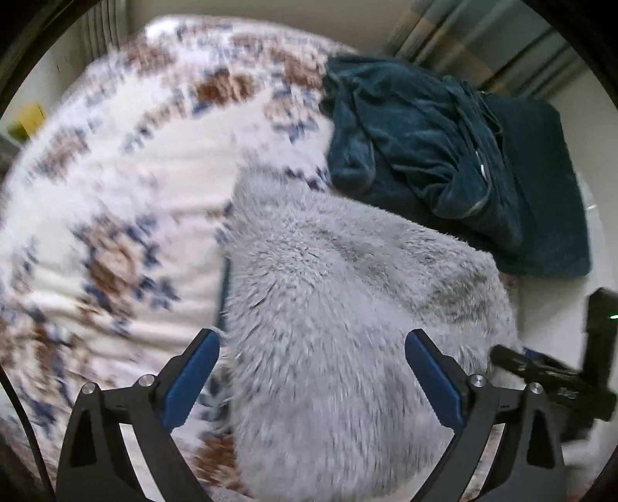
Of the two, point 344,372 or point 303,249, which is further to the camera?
point 303,249

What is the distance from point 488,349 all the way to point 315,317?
16.3cm

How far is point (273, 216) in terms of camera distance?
18.4cm

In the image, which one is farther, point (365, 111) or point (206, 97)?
point (365, 111)

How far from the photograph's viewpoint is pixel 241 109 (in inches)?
16.42

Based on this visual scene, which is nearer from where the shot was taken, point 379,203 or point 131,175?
point 131,175

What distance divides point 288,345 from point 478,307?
17.4 centimetres

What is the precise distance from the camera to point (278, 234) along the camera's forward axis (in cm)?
17.3

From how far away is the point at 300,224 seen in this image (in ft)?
0.60

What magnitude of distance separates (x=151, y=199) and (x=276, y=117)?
0.31 meters

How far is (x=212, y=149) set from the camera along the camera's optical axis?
373 millimetres

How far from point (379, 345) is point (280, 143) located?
41.6 centimetres

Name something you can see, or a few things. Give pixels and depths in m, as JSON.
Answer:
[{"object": "floral bedspread", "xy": [116, 193], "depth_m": 0.292}, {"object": "crumpled dark teal garment", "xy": [444, 162], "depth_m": 0.412}, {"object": "grey fleece pants", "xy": [348, 328], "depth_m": 0.143}]

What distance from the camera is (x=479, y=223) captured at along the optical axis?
0.41 metres

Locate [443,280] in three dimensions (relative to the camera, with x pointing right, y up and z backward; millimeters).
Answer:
(125, -18, -194)

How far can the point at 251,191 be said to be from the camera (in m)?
0.20

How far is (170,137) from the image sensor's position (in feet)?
1.14

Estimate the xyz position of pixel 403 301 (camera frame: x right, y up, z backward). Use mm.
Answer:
(80, -34, -187)
